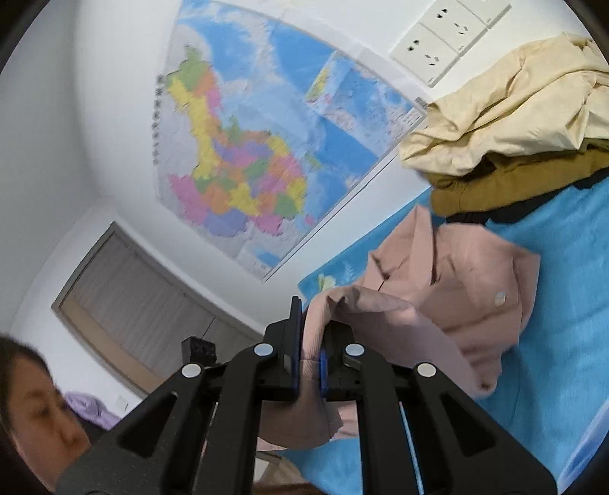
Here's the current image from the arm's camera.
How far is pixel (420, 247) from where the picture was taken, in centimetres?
33.8 cm
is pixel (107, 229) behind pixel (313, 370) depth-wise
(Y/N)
Y
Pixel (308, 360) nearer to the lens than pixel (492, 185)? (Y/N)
Y
